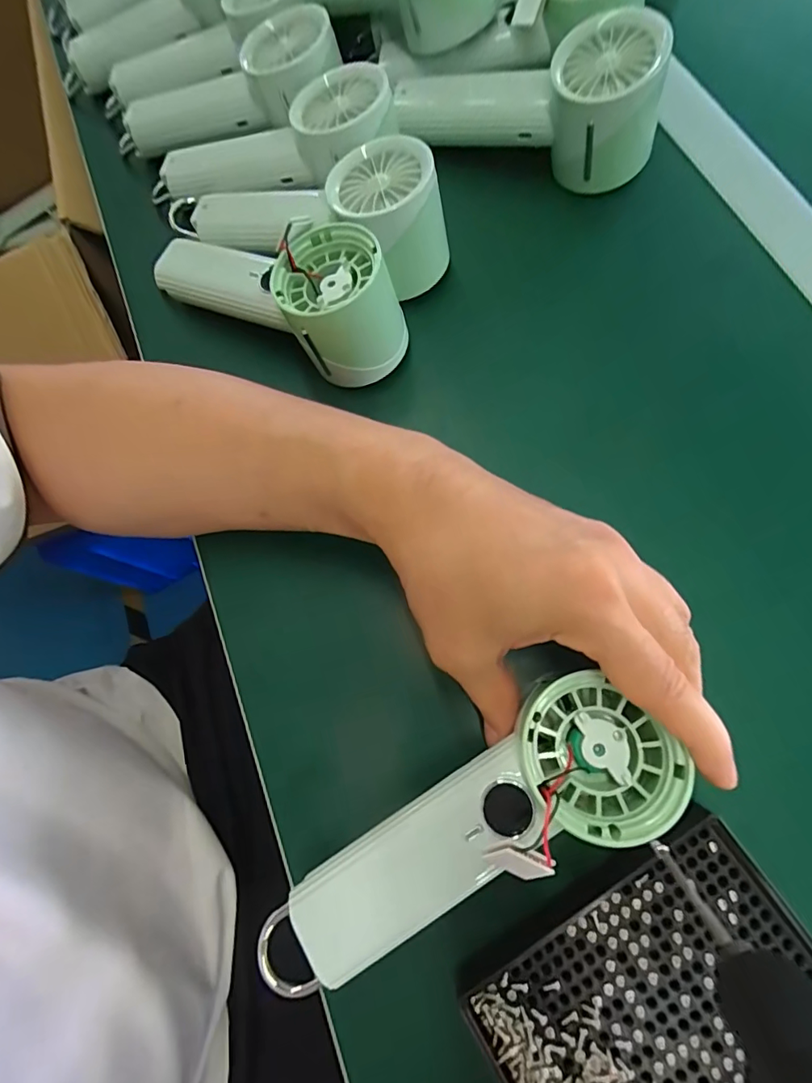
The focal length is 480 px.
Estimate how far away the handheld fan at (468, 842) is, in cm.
19.8
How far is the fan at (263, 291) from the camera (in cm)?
30.4
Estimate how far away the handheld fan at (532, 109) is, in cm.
31.2
